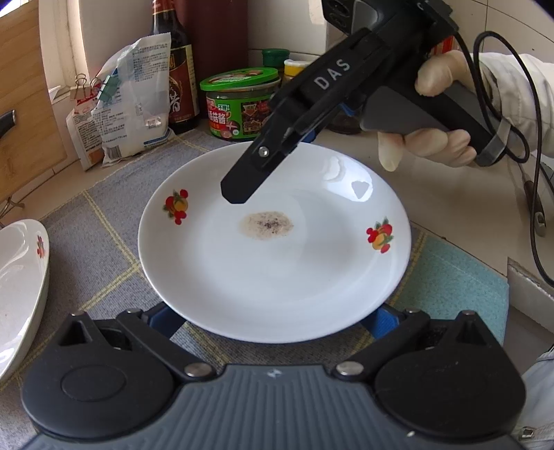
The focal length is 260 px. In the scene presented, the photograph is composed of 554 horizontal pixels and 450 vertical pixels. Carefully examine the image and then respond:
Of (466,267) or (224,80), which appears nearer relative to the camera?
(466,267)

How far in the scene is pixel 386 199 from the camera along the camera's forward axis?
0.16 m

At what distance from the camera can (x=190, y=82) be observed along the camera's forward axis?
0.989 feet

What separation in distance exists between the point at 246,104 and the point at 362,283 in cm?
23.9

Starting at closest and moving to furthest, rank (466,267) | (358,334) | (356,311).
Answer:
1. (356,311)
2. (358,334)
3. (466,267)

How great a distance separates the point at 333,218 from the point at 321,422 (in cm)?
15.3

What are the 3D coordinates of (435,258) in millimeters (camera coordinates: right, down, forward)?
(128, 21, 177)

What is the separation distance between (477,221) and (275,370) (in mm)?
269

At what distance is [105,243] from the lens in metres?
0.19

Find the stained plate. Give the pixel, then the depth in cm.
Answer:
[277,262], 16.3 cm

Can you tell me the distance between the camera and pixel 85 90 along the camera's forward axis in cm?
24.2

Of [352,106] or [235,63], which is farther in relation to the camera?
[235,63]

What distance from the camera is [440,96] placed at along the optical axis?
0.440ft

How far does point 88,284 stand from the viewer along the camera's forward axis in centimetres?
15.9

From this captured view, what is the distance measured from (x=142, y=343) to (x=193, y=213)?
12.4 cm

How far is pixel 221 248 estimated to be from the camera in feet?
0.56

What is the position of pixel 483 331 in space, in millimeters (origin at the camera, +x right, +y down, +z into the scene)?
(75, 36, 65)

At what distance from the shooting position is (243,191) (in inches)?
5.50
